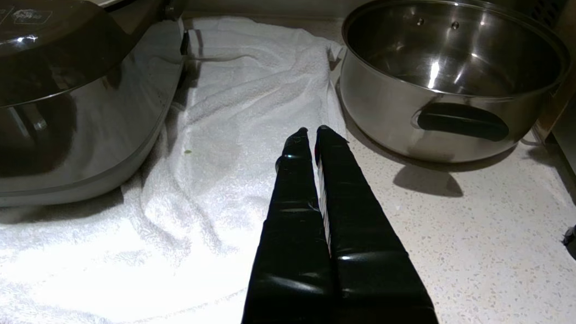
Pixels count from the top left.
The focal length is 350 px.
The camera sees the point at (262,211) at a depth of 0.327m.
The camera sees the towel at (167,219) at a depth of 0.317m.
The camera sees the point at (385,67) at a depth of 0.444m.
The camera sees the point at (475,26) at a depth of 0.421m.
